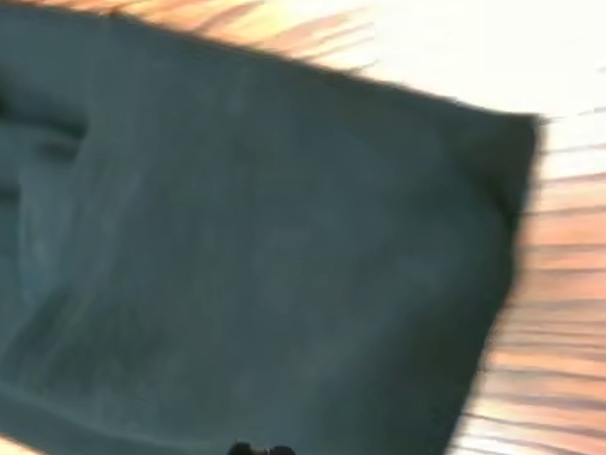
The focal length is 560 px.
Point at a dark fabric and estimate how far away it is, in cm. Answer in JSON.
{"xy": [163, 256], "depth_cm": 22.5}
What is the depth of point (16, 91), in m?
0.242
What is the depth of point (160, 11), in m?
0.209
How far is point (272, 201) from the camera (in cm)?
20.3
